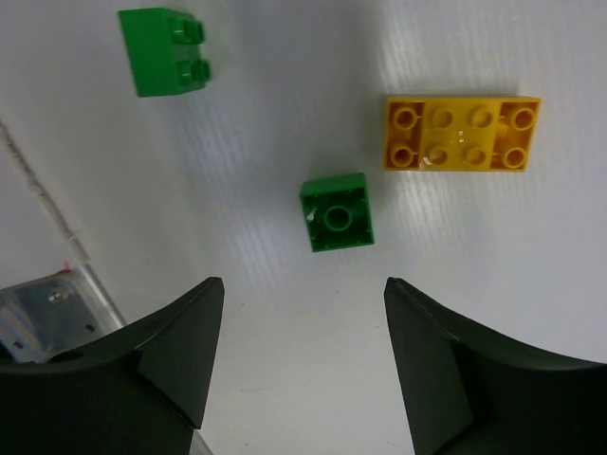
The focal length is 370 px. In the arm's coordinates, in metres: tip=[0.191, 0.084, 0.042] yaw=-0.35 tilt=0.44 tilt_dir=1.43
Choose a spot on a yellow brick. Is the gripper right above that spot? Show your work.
Yellow brick: pixel (462, 133)
Going straight down, the gripper lands at: (311, 244)
Gap right in the picture ≈ 0.064 m
Gap up in the picture ≈ 0.054 m
Picture right, in the arm's axes = (cos(yaw), sin(yaw)) = (cos(-0.35), sin(-0.35)) = (0.939, -0.343)
Picture up, in the arm's axes = (-sin(yaw), cos(yaw)) = (0.343, 0.939)
Move = gap right × picture right + gap up × picture up = 0.064 × (0.939, -0.343) + 0.054 × (0.343, 0.939) = (0.079, 0.029) m
New position = tip + move = (0.191, 0.084) + (0.079, 0.029) = (0.270, 0.113) m
Distance to move = √(0.079² + 0.029²) = 0.084 m
Lined up (within 0.02 m)? 0.084 ≥ 0.02, so no
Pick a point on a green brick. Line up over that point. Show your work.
Green brick: pixel (337, 212)
Going straight down, the gripper lands at: (311, 244)
Gap right in the picture ≈ 0.013 m
Gap up in the picture ≈ 0.015 m
Picture right, in the arm's axes = (cos(yaw), sin(yaw)) = (cos(-0.35), sin(-0.35)) = (0.939, -0.343)
Picture up, in the arm's axes = (-sin(yaw), cos(yaw)) = (0.343, 0.939)
Move = gap right × picture right + gap up × picture up = 0.013 × (0.939, -0.343) + 0.015 × (0.343, 0.939) = (0.017, 0.010) m
New position = tip + move = (0.191, 0.084) + (0.017, 0.010) = (0.208, 0.094) m
Distance to move = √(0.017² + 0.010²) = 0.01972 m
Lined up already (within 0.02 m)? 0.01972 < 0.02, so yes
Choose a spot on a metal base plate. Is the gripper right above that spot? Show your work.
Metal base plate: pixel (38, 318)
Going straight down, the gripper lands at: (311, 244)
Gap right in the picture ≈ -0.157 m
Gap up in the picture ≈ -0.051 m
Picture right, in the arm's axes = (cos(yaw), sin(yaw)) = (cos(-0.35), sin(-0.35)) = (0.939, -0.343)
Picture up, in the arm's axes = (-sin(yaw), cos(yaw)) = (0.343, 0.939)
Move = gap right × picture right + gap up × picture up = -0.157 × (0.939, -0.343) + (-0.051) × (0.343, 0.939) = (-0.165, 0.006) m
New position = tip + move = (0.191, 0.084) + (-0.165, 0.006) = (0.026, 0.090) m
Distance to move = √((-0.165)² + 0.006²) = 0.165 m
Lined up (within 0.02 m)? 0.165 ≥ 0.02, so no
